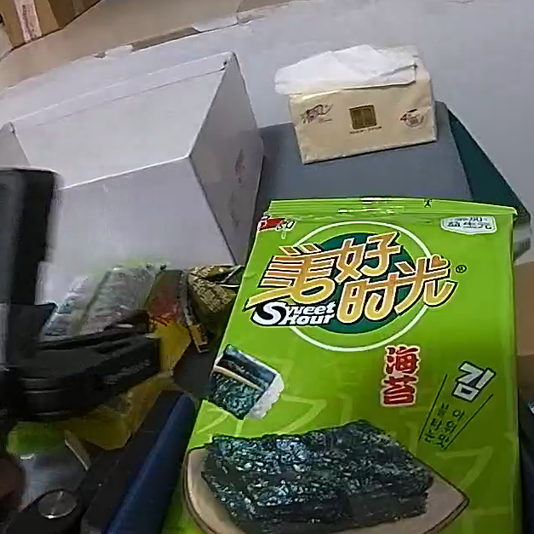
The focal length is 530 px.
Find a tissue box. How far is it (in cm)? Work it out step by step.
Location: (336, 121)
Edge pixels: (295, 133), (432, 101)
Size in the image = √((432 - 295)² + (133 - 101)²) = 141 px
Actual size ≈ 13.3 cm
Depth = focal length · actual size / size in the image = 530 · 13.3 / 141 = 50.0 cm
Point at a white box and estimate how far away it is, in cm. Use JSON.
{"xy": [190, 194], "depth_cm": 34.1}
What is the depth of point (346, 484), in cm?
9.4
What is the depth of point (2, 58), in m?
0.817
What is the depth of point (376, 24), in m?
0.566
